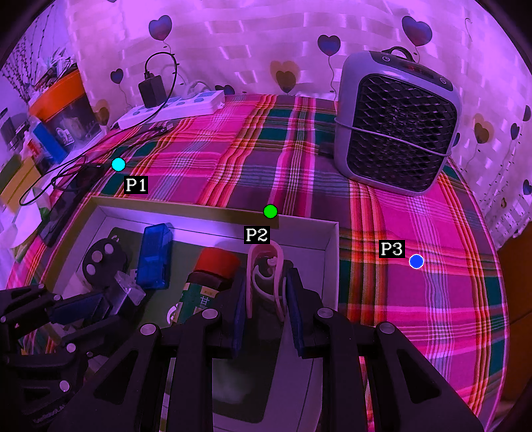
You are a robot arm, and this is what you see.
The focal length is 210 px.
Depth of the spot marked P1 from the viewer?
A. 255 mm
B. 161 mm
A

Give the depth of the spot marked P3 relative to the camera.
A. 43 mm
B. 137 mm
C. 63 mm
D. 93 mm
B

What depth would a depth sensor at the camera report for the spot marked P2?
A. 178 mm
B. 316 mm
A

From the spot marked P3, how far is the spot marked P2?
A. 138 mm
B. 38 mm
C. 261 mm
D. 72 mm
A

